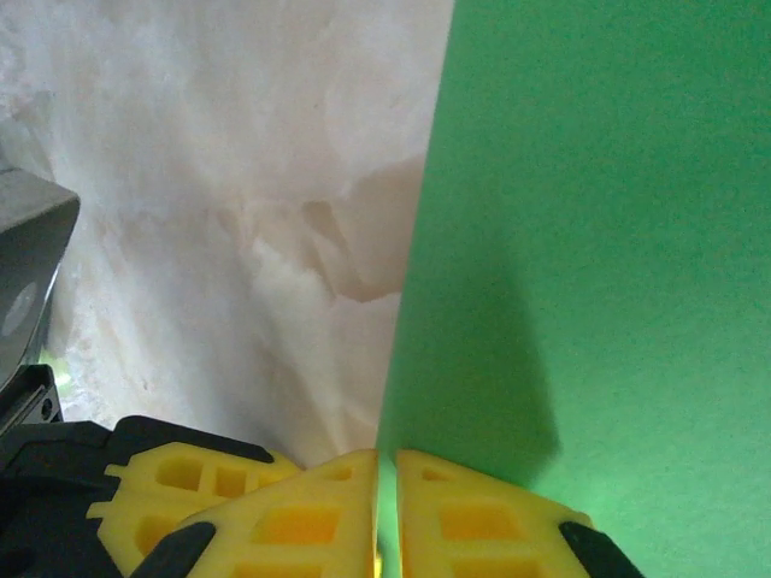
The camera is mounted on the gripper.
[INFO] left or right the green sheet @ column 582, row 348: right
